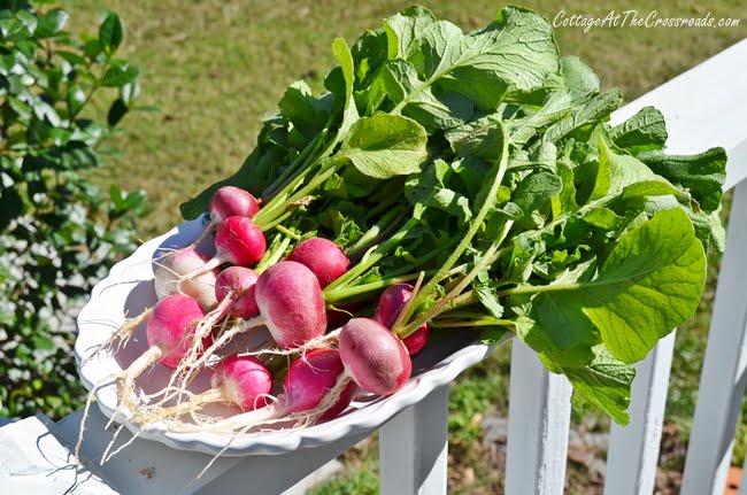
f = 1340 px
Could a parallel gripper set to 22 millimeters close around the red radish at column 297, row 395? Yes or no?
No
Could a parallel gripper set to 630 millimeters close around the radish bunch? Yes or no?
Yes
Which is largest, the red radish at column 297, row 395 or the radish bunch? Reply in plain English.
Of the red radish at column 297, row 395 and the radish bunch, the one you would call bigger is the radish bunch.
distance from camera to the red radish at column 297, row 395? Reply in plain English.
Seen from the camera, the red radish at column 297, row 395 lies at a depth of 773 millimeters.
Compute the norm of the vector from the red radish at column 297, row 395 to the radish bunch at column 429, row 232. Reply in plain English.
A string stretched from the red radish at column 297, row 395 to the radish bunch at column 429, row 232 would measure 139 millimeters.
